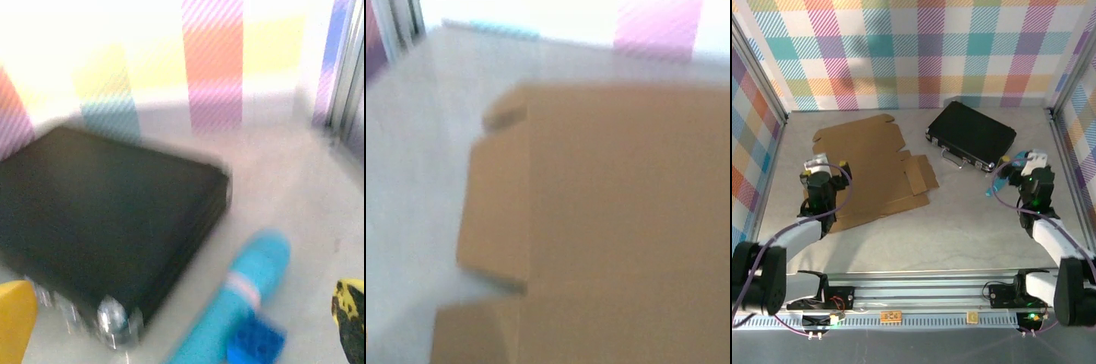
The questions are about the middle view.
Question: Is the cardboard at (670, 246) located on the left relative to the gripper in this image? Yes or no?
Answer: no

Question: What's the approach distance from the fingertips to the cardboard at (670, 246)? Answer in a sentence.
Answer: Projected onto the approach axis, the distance from the fingertips to the cardboard at (670, 246) comes to 165 mm.

